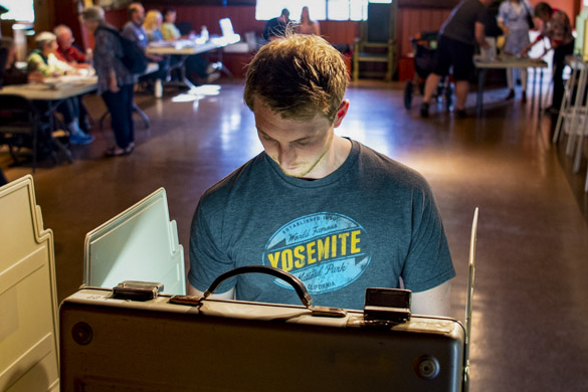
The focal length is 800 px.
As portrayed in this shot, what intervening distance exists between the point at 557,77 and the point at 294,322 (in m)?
9.00

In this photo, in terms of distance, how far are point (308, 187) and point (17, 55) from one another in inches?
368

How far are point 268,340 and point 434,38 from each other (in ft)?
36.2

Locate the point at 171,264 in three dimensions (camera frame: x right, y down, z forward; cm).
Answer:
(-38, 21, 253)

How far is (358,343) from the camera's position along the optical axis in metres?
1.13

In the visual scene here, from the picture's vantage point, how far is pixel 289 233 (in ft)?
5.77

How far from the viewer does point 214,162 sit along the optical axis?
24.6 feet

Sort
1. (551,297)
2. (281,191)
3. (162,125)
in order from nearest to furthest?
1. (281,191)
2. (551,297)
3. (162,125)

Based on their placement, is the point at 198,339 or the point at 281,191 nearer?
the point at 198,339

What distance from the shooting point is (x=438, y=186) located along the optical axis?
666 centimetres

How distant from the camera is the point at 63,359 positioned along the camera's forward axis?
1.25 m

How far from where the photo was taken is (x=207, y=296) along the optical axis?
49.2 inches

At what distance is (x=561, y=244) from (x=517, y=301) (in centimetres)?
105

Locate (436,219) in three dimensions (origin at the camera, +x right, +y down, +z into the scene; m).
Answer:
(0.33, 0.05, 1.82)

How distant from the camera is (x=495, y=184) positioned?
22.0ft

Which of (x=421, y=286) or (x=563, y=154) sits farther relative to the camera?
(x=563, y=154)

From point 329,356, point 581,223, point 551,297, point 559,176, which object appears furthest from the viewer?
point 559,176

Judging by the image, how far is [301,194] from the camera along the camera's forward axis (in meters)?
1.76

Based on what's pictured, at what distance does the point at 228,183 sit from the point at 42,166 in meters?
6.06

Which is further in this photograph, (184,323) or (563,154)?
(563,154)

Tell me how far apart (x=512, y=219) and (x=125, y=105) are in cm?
395

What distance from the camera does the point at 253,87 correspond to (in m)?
1.67

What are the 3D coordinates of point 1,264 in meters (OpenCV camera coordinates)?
(-0.73, 0.17, 2.07)
